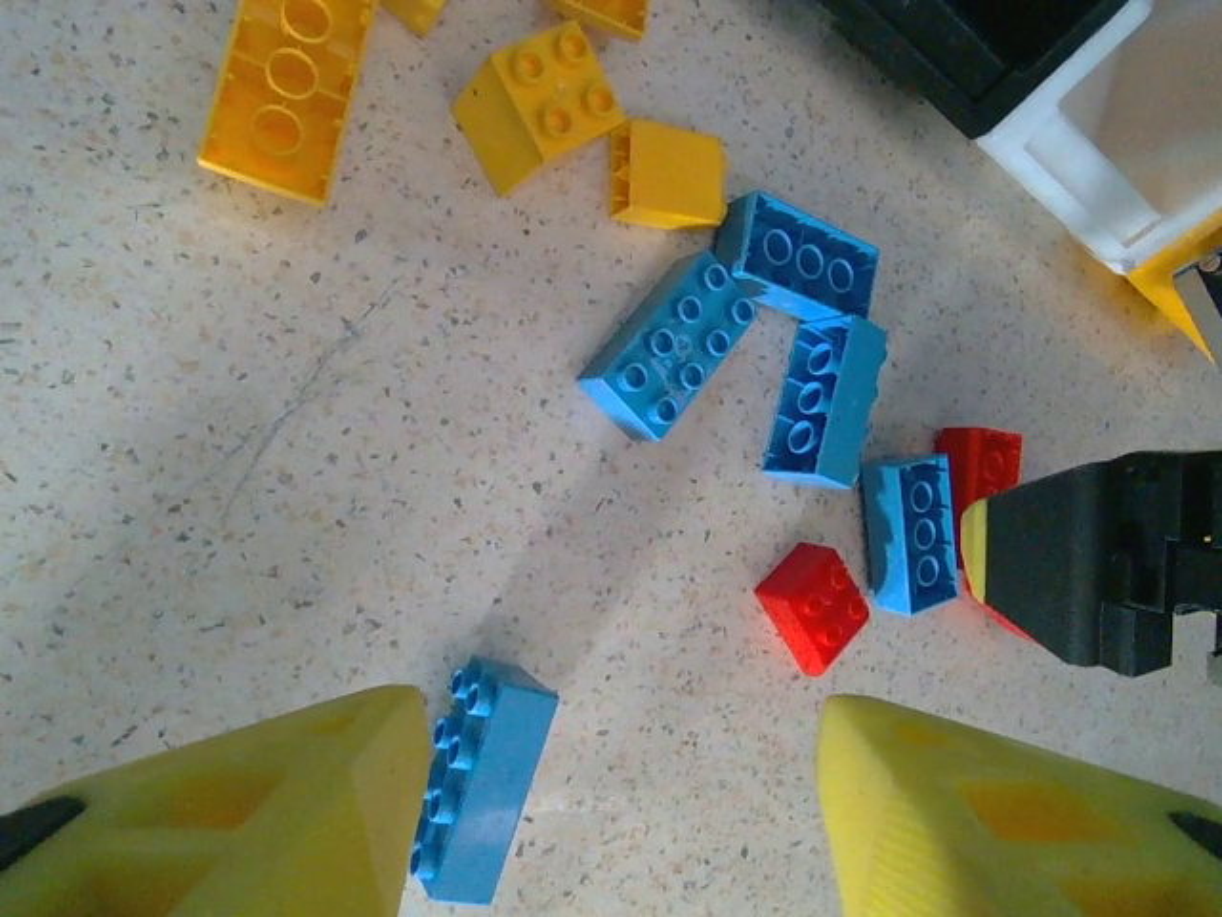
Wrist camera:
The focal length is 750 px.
need width of the long blue brick at (663, 354)
a. 12 millimetres
b. 34 millimetres
c. 20 millimetres
Answer:
b
Can you tell whether the red plastic brick at (812, 600) is broader than 20 millimetres?
a. Yes
b. No
Answer:
a
Please estimate the real-world length of the long blue brick at (663, 354), taking its longest visible dimension.
a. 64 millimetres
b. 33 millimetres
Answer:
a
How much distance separates the camera from the long blue brick at (663, 354)?
a. 455 millimetres
b. 73 millimetres
c. 135 millimetres
d. 247 millimetres
Answer:
d
